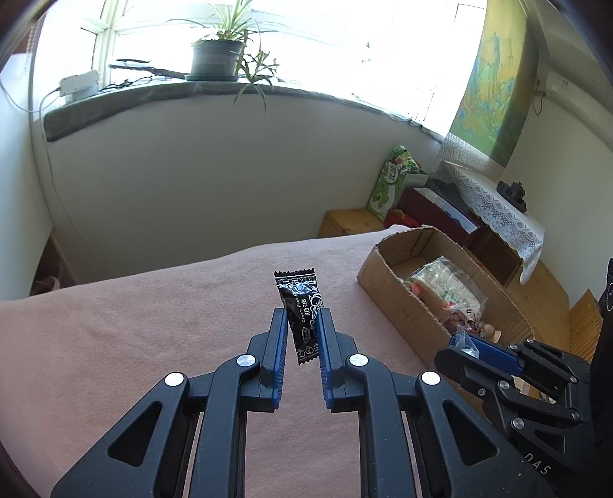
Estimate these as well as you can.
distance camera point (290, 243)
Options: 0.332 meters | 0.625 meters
0.332 meters
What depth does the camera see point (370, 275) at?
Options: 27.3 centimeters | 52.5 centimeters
27.3 centimeters
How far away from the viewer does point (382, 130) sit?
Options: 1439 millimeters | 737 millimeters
737 millimeters
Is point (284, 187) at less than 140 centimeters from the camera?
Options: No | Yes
Yes
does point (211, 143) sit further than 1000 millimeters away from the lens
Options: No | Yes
No
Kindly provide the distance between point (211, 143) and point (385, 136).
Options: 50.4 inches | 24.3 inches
24.3 inches
